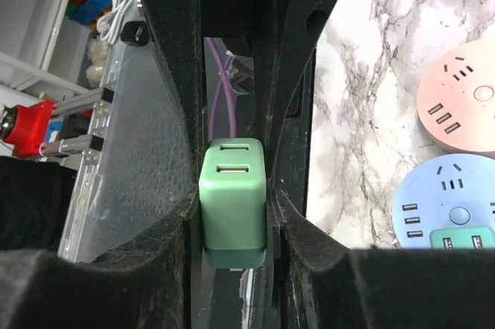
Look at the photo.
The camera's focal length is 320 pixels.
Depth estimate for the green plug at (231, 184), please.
0.118 m.
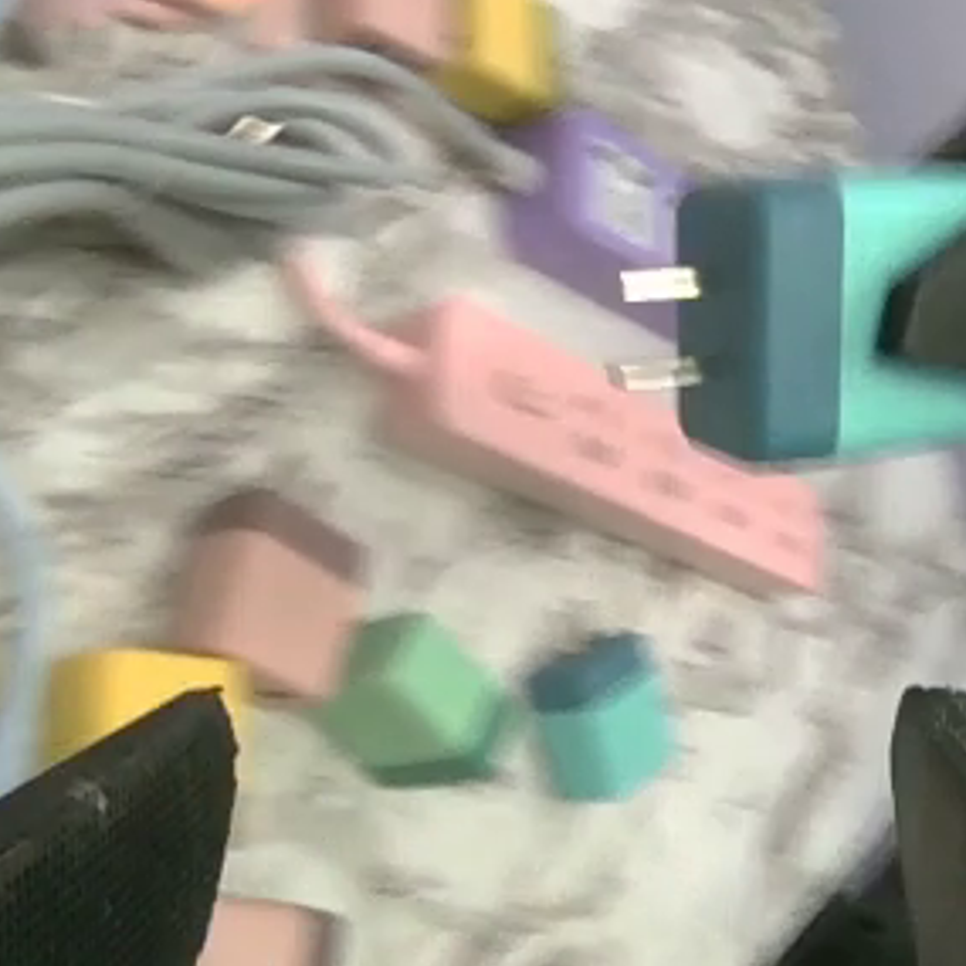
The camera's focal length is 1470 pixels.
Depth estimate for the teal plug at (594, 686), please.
0.467 m.
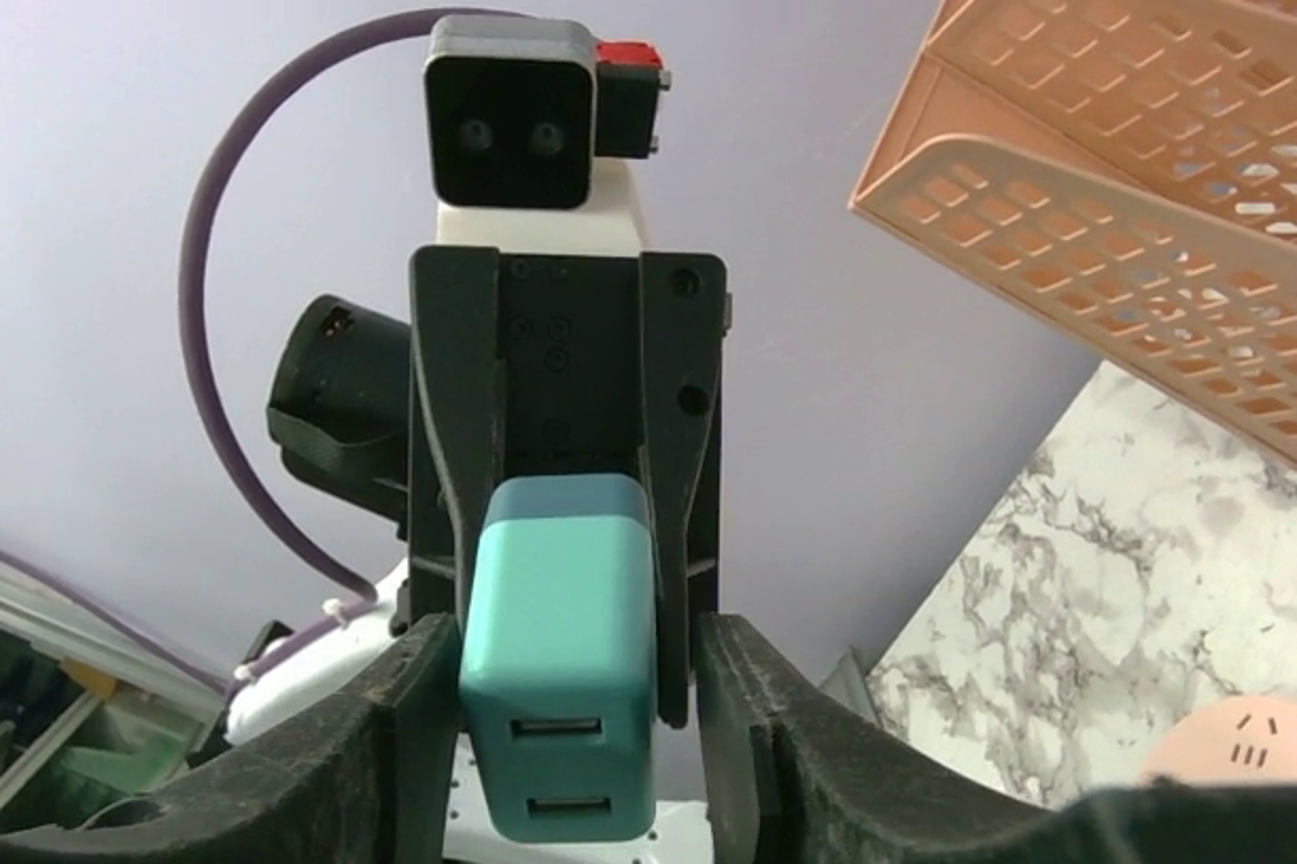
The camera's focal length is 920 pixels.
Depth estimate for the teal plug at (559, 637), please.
0.122 m.
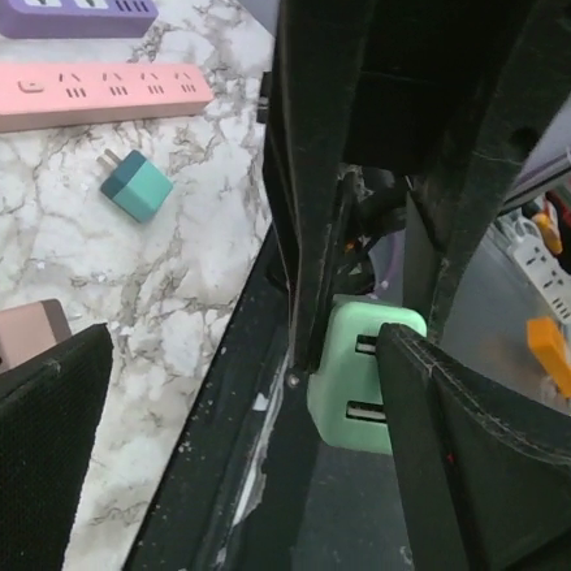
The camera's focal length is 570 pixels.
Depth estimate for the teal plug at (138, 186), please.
0.453 m.
